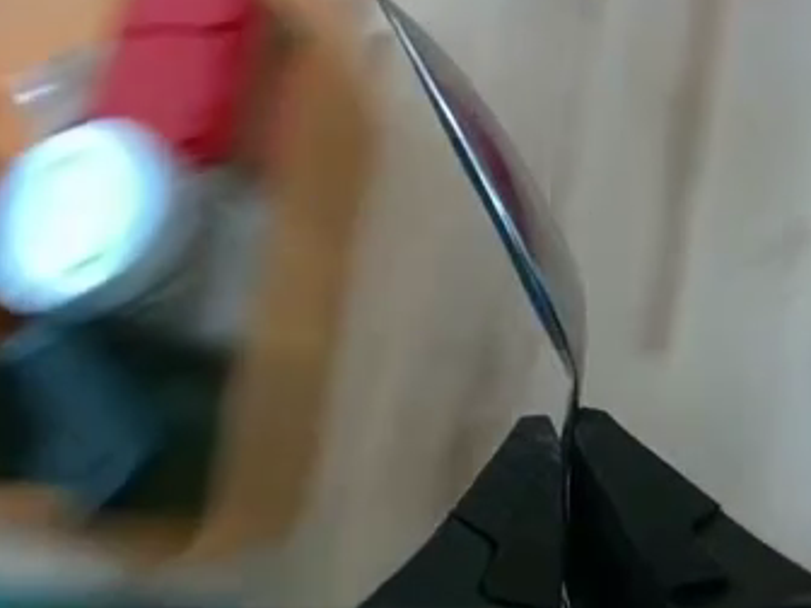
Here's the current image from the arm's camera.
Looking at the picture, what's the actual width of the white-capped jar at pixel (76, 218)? 5.2 cm
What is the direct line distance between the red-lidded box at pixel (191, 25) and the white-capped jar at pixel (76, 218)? 7.1 cm
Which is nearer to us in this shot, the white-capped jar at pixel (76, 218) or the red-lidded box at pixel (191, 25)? the white-capped jar
